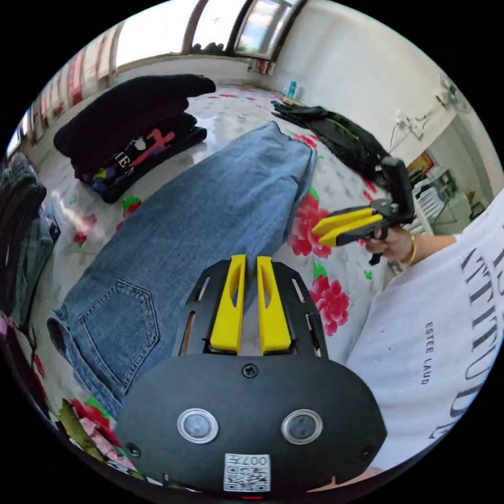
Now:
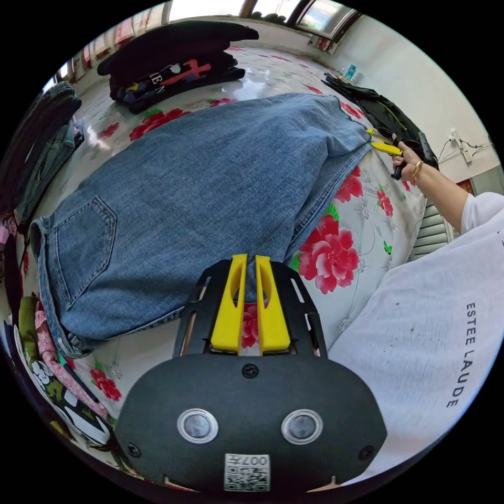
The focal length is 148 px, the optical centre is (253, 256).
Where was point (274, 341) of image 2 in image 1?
on the gripper
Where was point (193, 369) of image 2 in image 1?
on the gripper
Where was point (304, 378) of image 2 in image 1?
on the gripper
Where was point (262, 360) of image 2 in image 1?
on the gripper
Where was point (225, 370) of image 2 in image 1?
on the gripper
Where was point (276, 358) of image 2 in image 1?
on the gripper
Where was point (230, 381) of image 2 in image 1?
on the gripper
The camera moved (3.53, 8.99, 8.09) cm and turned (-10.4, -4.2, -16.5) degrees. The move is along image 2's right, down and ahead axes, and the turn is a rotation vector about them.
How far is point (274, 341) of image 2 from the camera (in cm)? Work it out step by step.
Same point in image 1: it moves with the camera, so can't triangulate
Depth by eye: about 6.2 cm
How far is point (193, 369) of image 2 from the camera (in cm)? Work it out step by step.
Same point in image 1: it moves with the camera, so can't triangulate
Depth by eye: about 4.5 cm
